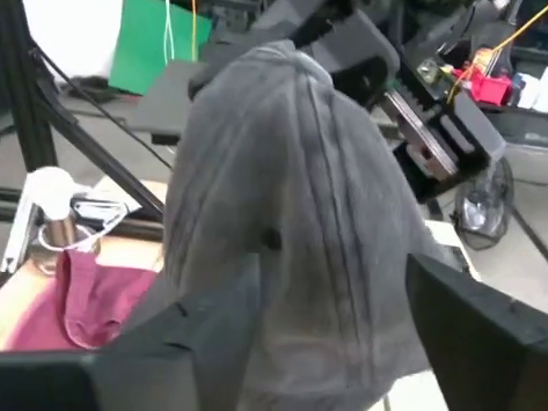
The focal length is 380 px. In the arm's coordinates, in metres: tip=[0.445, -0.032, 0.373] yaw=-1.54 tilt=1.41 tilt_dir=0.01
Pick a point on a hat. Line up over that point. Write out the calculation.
Hat: pixel (285, 203)
Where the gripper would land: (332, 292)
Gap right in the image ≈ -0.018 m
Gap up in the image ≈ 0.013 m
Image right, in the arm's axes = (cos(yaw), sin(yaw)) = (cos(-1.54), sin(-1.54)) = (0.031, -1.000)
Image up, in the arm's axes = (-sin(yaw), cos(yaw)) = (1.000, 0.031)
Move = gap right · image right + gap up · image up = -0.018 · (0.031, -1.000) + 0.013 · (1.000, 0.031) = (0.012, 0.018) m
New position = tip + move = (0.445, -0.032) + (0.012, 0.018) = (0.457, -0.014) m
Length of the move = √(0.012² + 0.018²) = 0.022 m
Lined up to begin with (within 0.02 m)? 0.022 ≥ 0.02, so no
